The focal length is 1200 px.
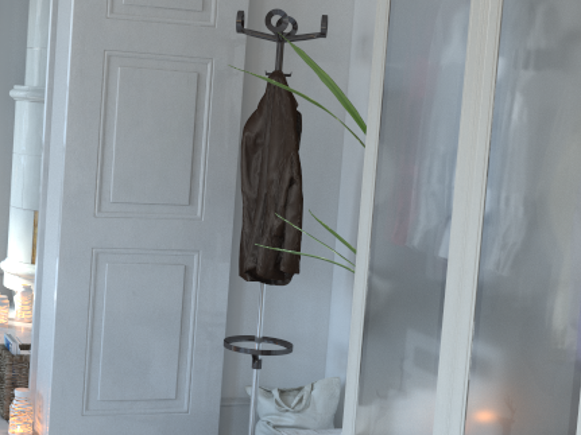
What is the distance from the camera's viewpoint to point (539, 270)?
4.44m

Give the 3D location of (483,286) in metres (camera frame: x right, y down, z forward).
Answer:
(0.77, 0.28, 4.89)

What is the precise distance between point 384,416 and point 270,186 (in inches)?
60.3

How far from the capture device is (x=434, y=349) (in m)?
4.95

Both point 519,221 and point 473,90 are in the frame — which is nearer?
point 473,90

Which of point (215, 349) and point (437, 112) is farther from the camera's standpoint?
point (437, 112)

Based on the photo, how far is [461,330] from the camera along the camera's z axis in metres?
2.56

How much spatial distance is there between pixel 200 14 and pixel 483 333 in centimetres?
165

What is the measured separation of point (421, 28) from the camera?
547 centimetres

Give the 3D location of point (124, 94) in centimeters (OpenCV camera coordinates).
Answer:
(-60, -44, 429)

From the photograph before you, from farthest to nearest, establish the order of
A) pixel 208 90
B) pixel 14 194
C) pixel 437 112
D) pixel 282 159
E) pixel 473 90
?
pixel 14 194 → pixel 437 112 → pixel 208 90 → pixel 282 159 → pixel 473 90

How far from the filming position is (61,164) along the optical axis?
432cm

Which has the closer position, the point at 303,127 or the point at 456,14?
the point at 303,127

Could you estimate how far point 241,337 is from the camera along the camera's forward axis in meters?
4.45

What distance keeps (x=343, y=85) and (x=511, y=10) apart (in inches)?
30.5

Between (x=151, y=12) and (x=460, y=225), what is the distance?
2.08 m

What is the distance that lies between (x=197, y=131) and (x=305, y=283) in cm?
78

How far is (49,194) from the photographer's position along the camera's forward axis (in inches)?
177

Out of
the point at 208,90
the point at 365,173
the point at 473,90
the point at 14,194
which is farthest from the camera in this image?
the point at 14,194

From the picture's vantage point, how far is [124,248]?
14.3 feet

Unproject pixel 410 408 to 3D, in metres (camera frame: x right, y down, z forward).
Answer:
(0.50, 0.81, 5.12)

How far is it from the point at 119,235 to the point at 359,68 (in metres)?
1.14

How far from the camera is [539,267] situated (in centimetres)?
445
